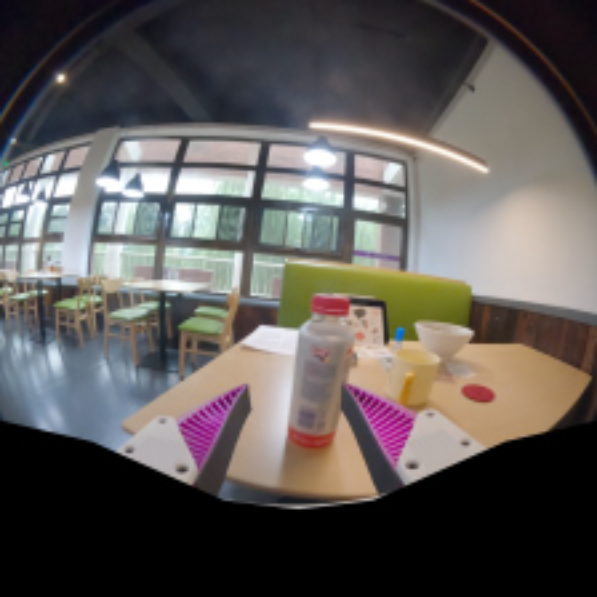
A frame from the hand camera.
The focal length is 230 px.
Tell me the distance from the viewpoint to the yellow cup at 419,377. Use centimeters.
=> 35
Less than 180 centimetres from the camera: is that where the point at 422,201 is?
=> Nope.
What's the camera's distance to the bottle at 321,374? Use centimeters.
=> 24
distance from camera to the point at 246,259? Use centimeters.
=> 316
I'd like the distance from the camera to the point at 259,145. Use centimeters.
=> 295
